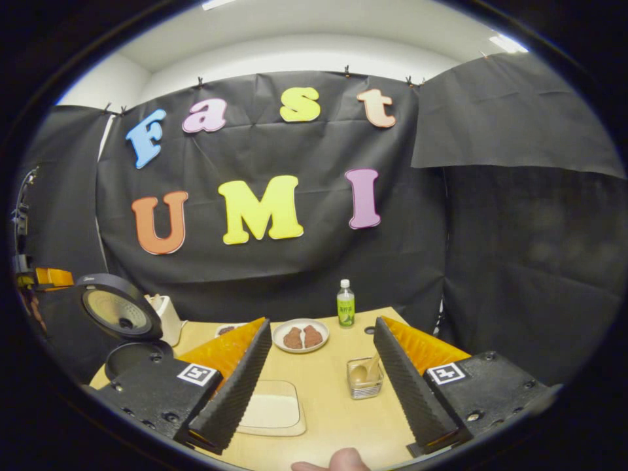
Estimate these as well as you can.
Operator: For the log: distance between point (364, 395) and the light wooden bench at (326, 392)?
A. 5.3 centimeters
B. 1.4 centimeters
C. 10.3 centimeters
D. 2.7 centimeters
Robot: C.
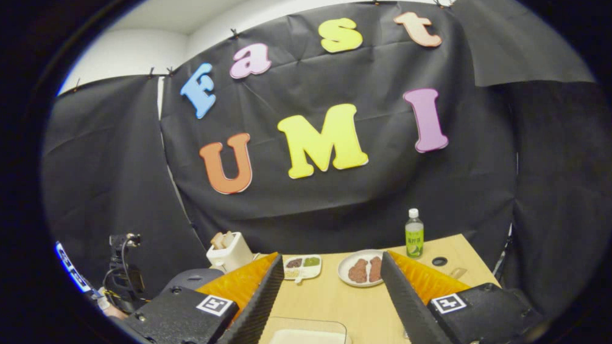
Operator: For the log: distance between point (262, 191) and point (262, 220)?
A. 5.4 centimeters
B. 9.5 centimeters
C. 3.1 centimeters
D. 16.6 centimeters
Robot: D.
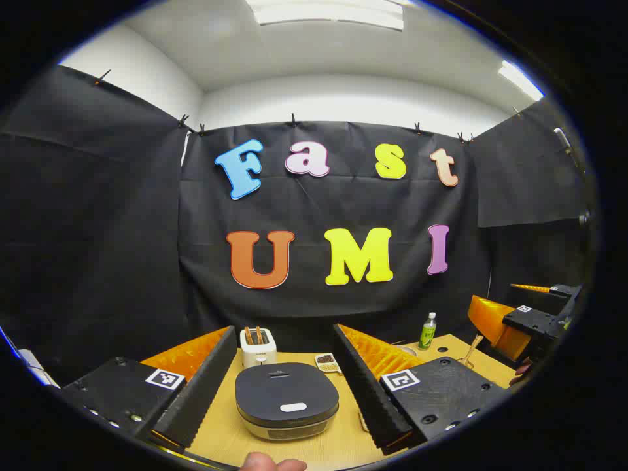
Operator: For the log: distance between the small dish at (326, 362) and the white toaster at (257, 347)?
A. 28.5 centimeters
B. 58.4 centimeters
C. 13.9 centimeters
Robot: A.
